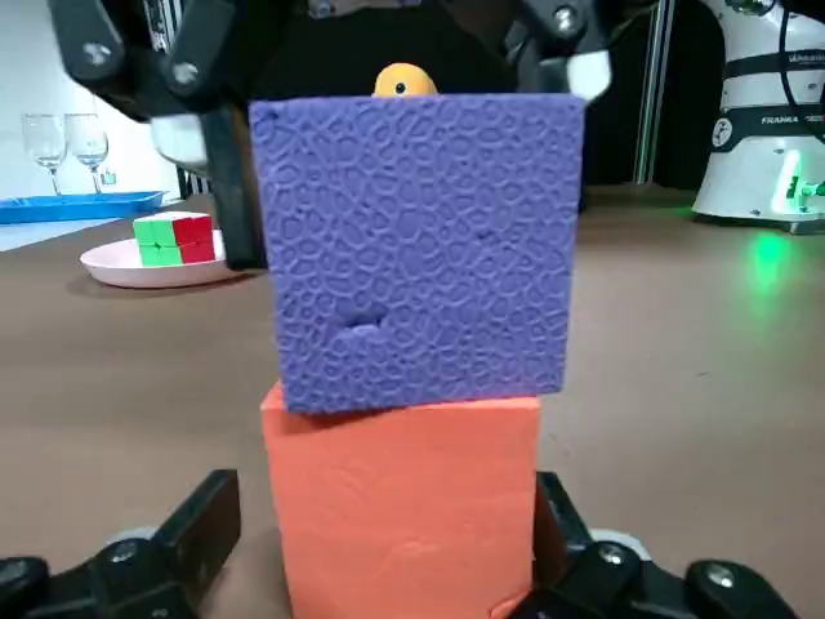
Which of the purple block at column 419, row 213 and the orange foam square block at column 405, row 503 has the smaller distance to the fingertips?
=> orange foam square block
